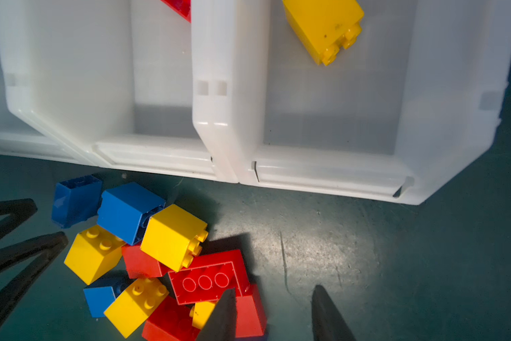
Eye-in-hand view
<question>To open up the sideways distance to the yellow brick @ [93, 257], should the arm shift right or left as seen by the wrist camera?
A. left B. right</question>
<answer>B.</answer>
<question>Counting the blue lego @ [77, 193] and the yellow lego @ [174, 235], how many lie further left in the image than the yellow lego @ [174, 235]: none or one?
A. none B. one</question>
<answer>B.</answer>
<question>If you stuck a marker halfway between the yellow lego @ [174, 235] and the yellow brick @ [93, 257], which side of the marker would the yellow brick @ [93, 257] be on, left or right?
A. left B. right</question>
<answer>A.</answer>
